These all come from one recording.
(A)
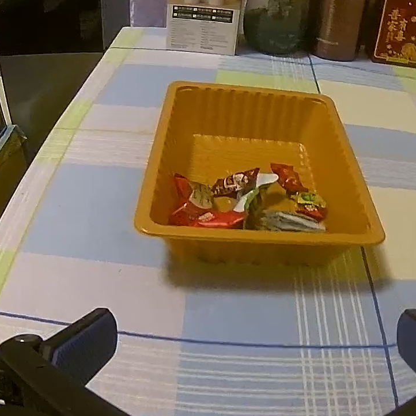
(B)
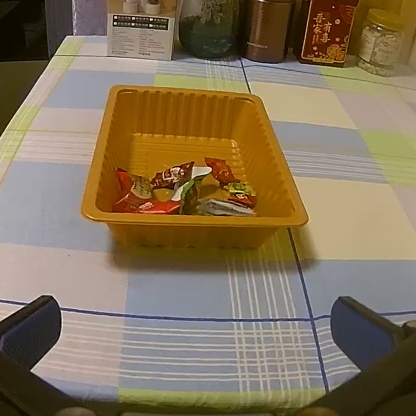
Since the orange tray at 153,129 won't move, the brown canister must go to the left in the image to meet it.
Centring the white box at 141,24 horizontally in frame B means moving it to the right.
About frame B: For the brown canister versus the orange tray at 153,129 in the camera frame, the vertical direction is up.
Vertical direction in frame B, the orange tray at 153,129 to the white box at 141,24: up.
